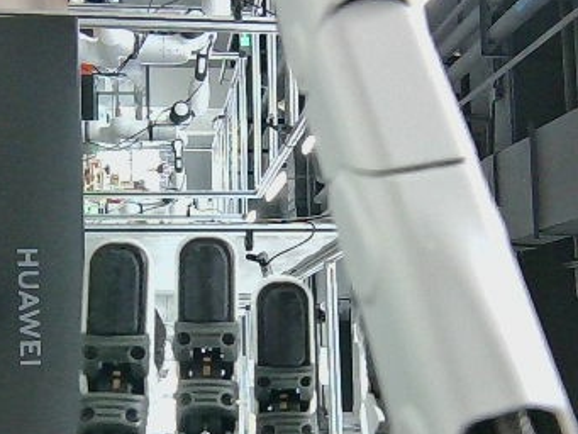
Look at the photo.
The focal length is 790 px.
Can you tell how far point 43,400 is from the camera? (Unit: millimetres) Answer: 684
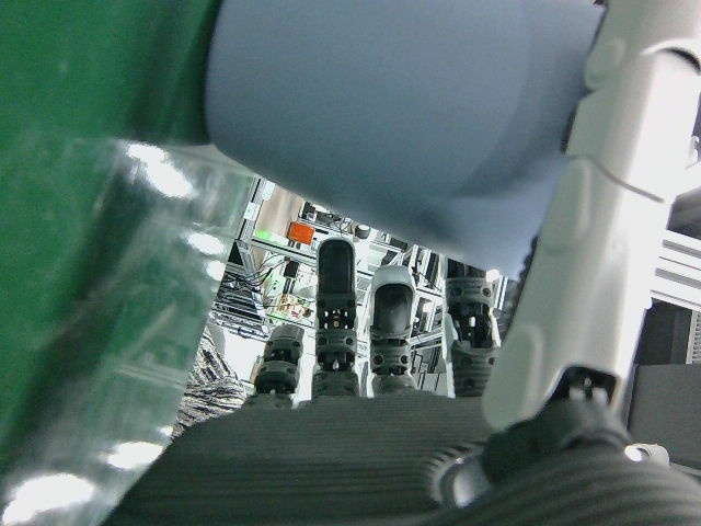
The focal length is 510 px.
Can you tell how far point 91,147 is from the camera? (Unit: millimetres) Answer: 79
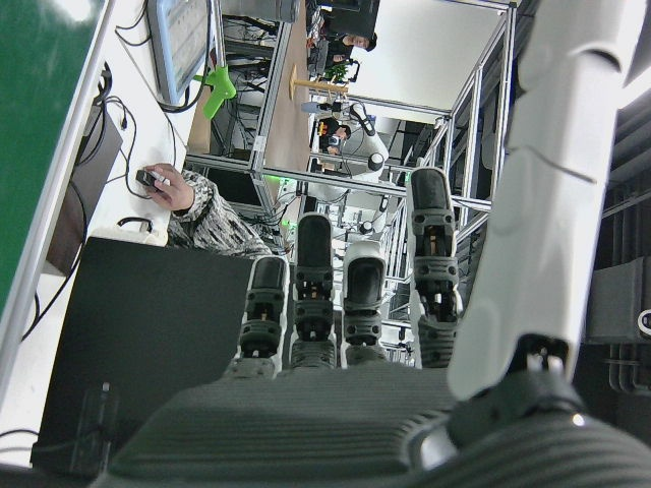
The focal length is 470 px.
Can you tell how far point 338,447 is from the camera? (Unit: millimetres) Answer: 87
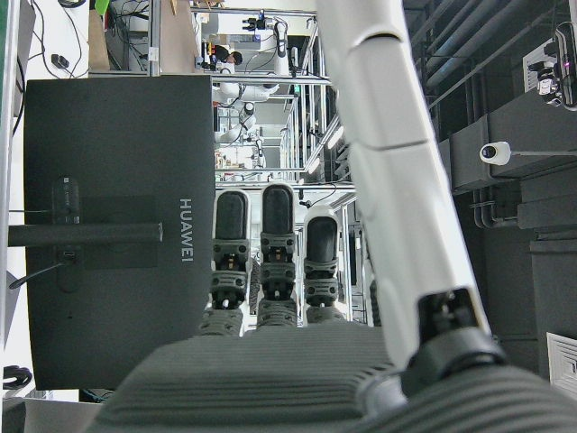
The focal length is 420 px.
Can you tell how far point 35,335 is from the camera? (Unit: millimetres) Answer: 700
